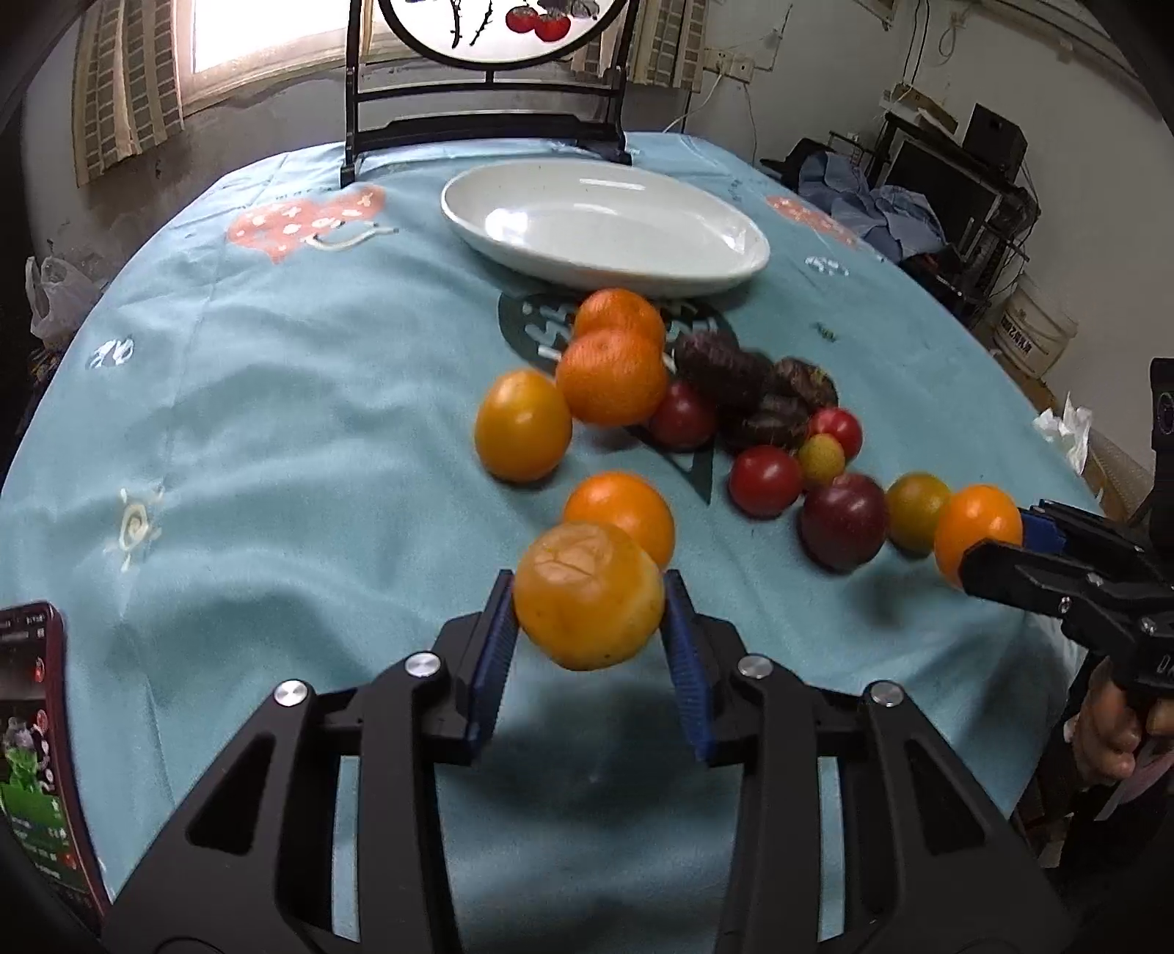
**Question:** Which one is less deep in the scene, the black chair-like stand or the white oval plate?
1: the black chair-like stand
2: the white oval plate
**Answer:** 2

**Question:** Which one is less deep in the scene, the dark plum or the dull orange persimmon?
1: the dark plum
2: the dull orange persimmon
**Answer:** 2

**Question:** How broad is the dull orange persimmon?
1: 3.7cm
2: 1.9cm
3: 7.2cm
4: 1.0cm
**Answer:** 1

